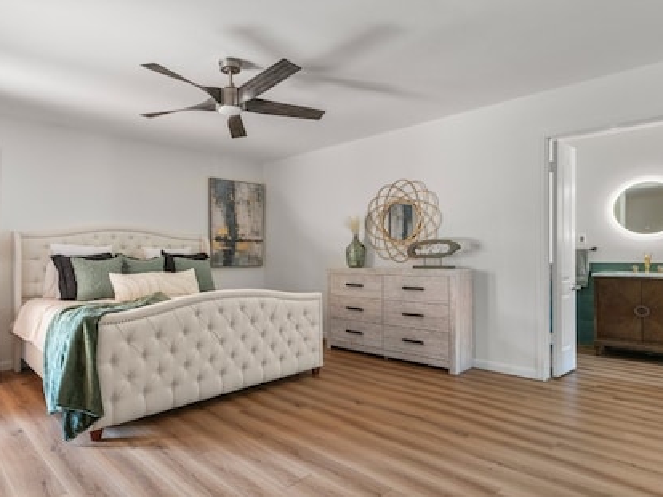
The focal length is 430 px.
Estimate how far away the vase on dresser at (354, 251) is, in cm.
469.5
